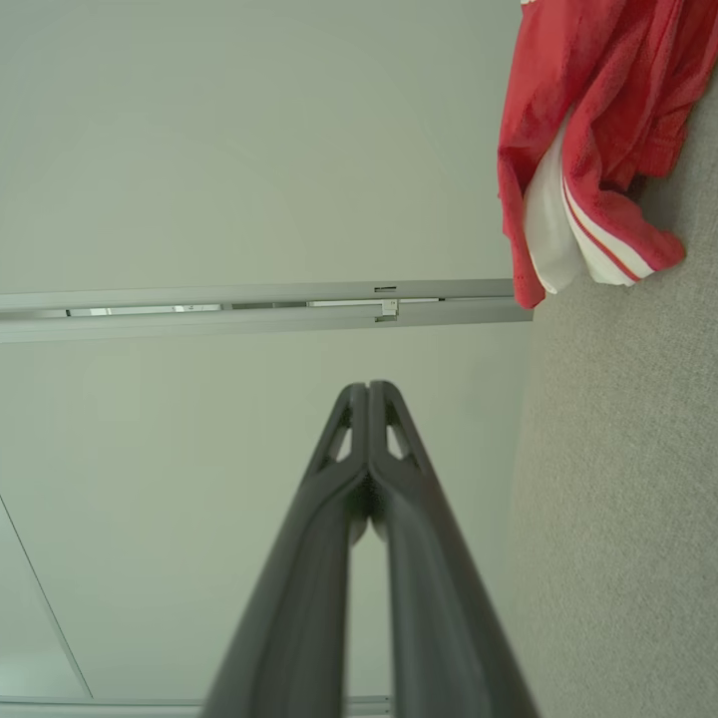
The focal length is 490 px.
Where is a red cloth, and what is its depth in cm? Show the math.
Location: (612, 56)
Opposite edges: (501, 130), (674, 162)
Span in pixels = sqrt((674 - 501)^2 + (162 - 130)^2) = 176 px
Real span ≈ 7.3 cm
Distance from the camera = focal length * real span / span in pixels = 490 * 7.3 / 176 = 20.3 cm
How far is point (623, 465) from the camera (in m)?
0.241
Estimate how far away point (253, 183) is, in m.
0.701
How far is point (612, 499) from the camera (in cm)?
25.3
